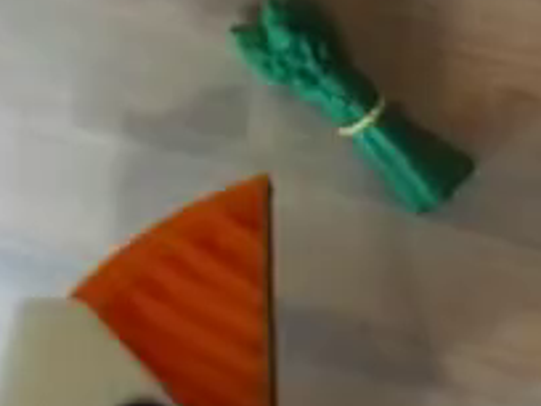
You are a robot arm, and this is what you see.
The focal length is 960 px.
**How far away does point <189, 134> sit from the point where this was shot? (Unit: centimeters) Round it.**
36 centimeters or so.

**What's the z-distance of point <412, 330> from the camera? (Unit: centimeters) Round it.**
The depth is 38 centimeters.

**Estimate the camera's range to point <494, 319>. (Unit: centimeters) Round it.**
38 centimeters from the camera.

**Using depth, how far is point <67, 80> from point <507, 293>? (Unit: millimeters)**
Looks like 187 millimeters.

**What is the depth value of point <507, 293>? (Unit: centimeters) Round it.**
Around 38 centimeters.

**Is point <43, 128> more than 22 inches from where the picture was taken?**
No

